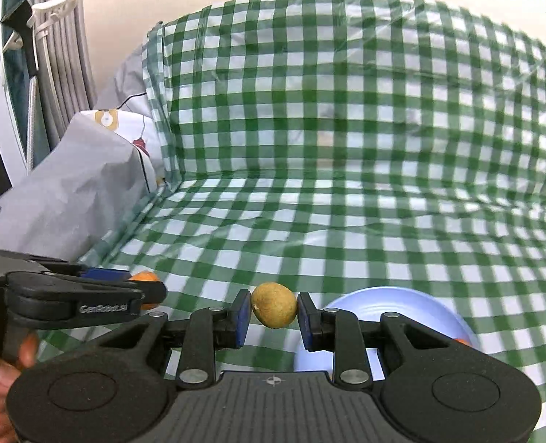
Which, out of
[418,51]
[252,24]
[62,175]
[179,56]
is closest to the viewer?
[62,175]

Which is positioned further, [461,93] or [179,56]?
[179,56]

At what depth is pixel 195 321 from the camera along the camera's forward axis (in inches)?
3.33

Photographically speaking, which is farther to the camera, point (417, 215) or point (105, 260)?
point (417, 215)

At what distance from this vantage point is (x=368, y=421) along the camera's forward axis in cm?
4.0

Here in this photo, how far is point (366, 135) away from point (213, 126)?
1.078ft

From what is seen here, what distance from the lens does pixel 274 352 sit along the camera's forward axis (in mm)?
274

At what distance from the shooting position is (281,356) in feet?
0.881

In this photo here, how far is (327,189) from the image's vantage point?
533 mm

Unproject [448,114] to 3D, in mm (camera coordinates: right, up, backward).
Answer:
(365, 228, -453)

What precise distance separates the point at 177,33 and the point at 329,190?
51.7 cm

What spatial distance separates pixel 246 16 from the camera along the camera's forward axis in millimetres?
471

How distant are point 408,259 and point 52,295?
1.343ft

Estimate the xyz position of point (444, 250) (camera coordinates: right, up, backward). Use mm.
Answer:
(272, -44, -369)

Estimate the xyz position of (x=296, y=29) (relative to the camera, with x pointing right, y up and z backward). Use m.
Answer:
(0.047, 0.398, -0.460)

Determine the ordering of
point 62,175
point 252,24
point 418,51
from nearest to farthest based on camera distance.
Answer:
point 62,175 < point 418,51 < point 252,24

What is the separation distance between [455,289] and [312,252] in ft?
0.724

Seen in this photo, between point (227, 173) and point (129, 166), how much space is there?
223 mm

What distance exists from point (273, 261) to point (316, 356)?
0.166 meters

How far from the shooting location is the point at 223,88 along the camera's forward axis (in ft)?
1.732

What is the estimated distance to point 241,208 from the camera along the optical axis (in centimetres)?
51.1

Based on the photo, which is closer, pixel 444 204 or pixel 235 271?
pixel 235 271

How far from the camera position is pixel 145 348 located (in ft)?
0.212
